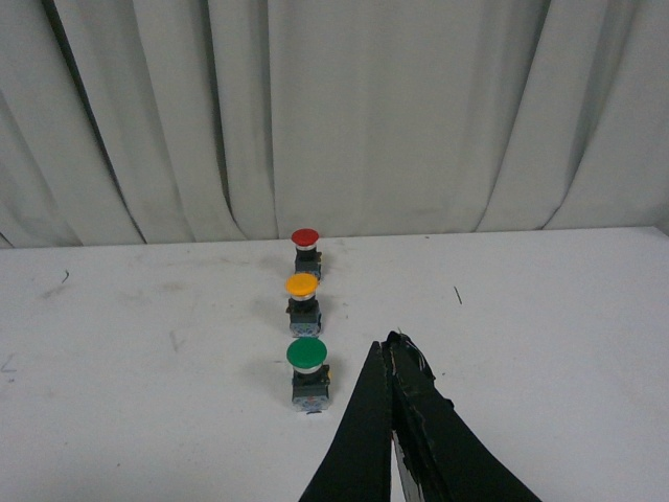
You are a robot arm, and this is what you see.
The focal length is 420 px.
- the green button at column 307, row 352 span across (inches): 1.5
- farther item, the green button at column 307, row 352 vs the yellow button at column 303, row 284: yellow button
